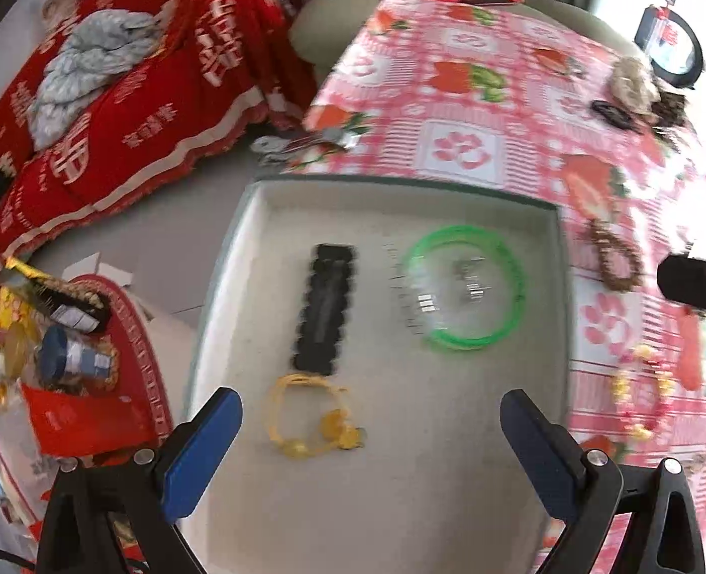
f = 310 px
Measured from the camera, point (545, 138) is 9 inches away.
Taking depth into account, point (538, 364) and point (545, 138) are 8 inches apart.
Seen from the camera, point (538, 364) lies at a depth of 6 inches.
